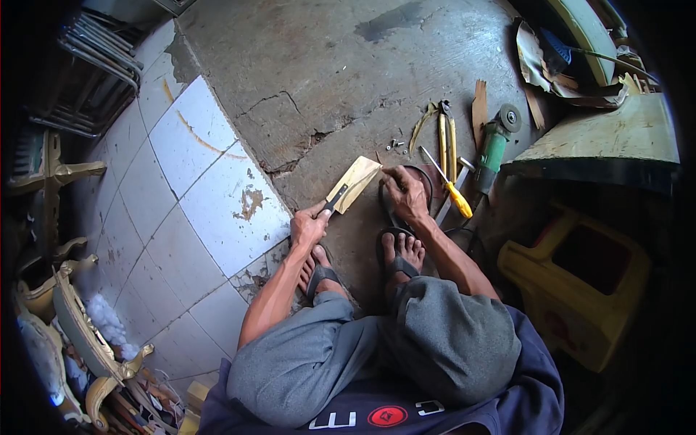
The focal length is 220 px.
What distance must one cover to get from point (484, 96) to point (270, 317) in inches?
29.39

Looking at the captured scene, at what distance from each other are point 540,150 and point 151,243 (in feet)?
4.106

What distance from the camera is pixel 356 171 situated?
1.694 ft

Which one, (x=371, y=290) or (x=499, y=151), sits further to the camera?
(x=371, y=290)

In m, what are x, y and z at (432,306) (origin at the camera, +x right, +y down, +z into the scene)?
(0.105, 0.101, 0.240)

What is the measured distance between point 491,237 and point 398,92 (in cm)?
48.5

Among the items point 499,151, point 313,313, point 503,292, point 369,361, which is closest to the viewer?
point 369,361

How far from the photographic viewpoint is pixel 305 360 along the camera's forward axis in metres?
0.242

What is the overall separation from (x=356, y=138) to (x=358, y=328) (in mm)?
442

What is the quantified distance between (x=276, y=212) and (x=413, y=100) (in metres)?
0.463

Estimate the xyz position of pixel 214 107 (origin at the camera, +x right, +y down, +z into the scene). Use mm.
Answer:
(-377, -330, 495)

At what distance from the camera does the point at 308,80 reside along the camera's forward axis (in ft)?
1.601

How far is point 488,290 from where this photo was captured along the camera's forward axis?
0.336 m

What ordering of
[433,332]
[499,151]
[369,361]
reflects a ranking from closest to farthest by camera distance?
[433,332] → [369,361] → [499,151]

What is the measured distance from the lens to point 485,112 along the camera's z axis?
0.475m

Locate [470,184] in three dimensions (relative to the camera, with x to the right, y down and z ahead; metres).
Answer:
(0.336, -0.104, 0.522)

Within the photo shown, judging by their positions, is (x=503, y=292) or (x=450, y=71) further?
(x=503, y=292)

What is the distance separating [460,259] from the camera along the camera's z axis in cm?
37.4

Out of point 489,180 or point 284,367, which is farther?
point 489,180

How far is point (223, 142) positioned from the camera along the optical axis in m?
0.517

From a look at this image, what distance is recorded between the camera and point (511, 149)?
50.6 centimetres

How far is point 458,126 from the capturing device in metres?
0.499

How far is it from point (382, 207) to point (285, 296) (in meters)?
0.319
